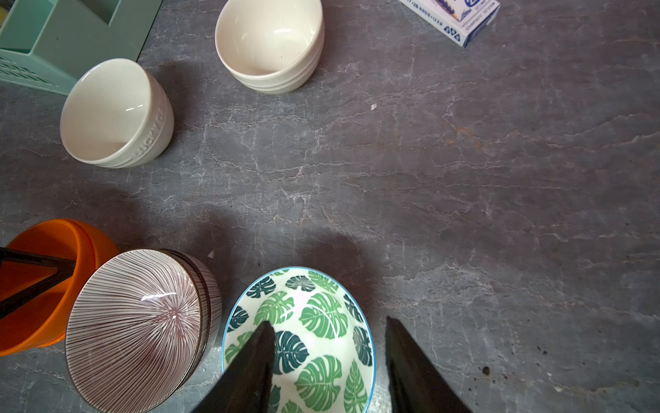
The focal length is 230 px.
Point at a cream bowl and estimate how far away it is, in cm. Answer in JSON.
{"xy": [269, 35], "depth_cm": 28.2}
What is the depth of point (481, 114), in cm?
24.0
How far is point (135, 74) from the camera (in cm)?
26.5
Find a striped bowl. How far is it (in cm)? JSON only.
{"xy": [143, 327], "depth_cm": 22.0}
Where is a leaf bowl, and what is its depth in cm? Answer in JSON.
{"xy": [324, 369], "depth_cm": 20.9}
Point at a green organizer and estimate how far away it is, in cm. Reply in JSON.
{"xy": [58, 36], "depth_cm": 25.8}
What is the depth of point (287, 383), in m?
0.21
